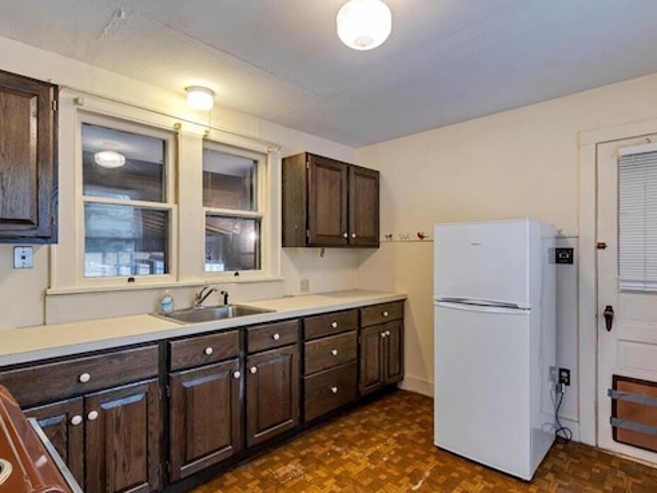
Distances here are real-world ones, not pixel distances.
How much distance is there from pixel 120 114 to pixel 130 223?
0.68 m

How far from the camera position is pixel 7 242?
6.14ft

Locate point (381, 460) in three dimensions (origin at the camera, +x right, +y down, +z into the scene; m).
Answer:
(0.33, 1.34, 2.43)

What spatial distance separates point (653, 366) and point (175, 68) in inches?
135

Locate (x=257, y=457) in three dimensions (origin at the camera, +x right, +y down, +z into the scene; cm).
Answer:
(-45, 134, 249)

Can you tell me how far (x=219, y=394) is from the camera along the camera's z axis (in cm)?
227

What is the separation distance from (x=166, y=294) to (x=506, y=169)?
8.71 ft

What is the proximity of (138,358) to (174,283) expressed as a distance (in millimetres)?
804

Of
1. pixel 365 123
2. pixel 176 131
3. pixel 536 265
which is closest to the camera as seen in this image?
pixel 536 265

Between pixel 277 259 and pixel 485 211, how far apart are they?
176 centimetres

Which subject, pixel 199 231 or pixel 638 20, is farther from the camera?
pixel 199 231

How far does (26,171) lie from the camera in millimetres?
1890

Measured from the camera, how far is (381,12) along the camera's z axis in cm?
159

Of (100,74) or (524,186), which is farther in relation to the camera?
(524,186)

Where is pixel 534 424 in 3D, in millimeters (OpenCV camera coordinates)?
(1213, 1044, 2232)

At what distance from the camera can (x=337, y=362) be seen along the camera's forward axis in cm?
295

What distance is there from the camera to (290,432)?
8.80 ft

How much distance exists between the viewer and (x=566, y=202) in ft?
8.84

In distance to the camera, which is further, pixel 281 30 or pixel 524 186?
pixel 524 186

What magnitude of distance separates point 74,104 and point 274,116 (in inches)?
53.5

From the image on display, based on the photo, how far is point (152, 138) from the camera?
2757mm

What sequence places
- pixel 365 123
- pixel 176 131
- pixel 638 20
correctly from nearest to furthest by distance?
pixel 638 20
pixel 176 131
pixel 365 123

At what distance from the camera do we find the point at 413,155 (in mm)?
3625
